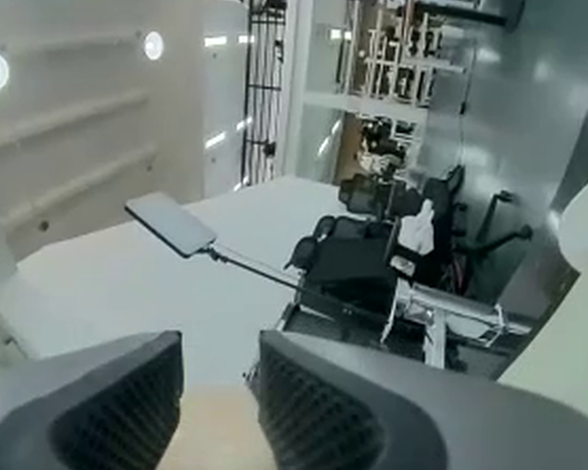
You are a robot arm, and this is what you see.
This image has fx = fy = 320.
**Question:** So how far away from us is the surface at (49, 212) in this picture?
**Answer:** Roughly 4654 mm

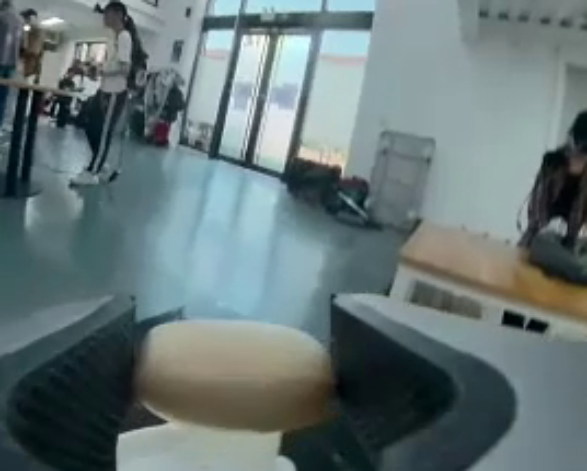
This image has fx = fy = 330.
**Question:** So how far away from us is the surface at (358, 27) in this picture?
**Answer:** Roughly 4063 mm

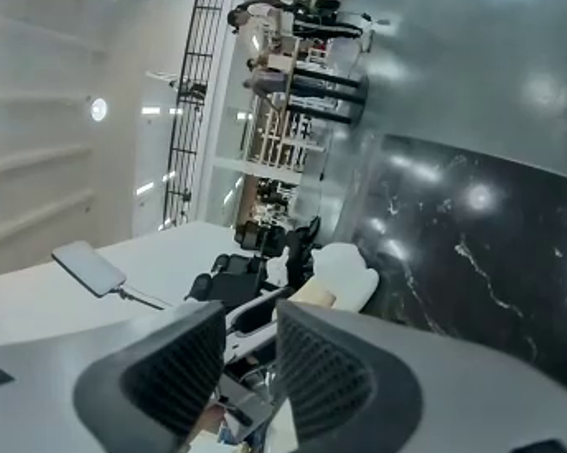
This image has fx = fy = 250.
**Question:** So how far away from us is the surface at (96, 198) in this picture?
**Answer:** Roughly 5518 mm

